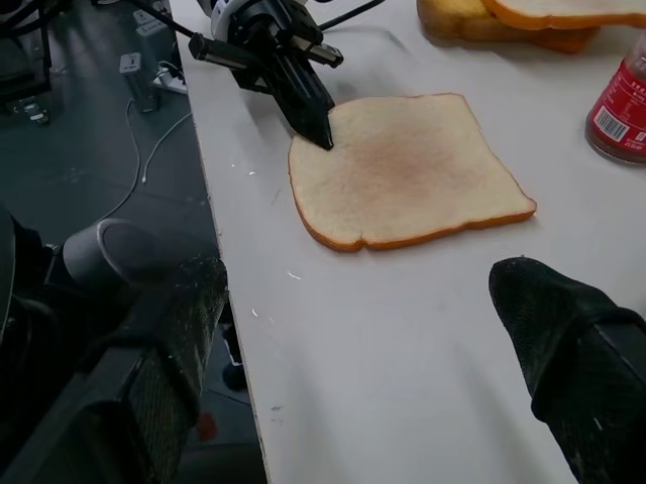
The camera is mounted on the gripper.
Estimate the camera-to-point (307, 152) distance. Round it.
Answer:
27cm
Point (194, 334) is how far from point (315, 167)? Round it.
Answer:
20cm
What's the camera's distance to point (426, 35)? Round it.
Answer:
35cm
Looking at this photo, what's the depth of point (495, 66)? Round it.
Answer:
32cm
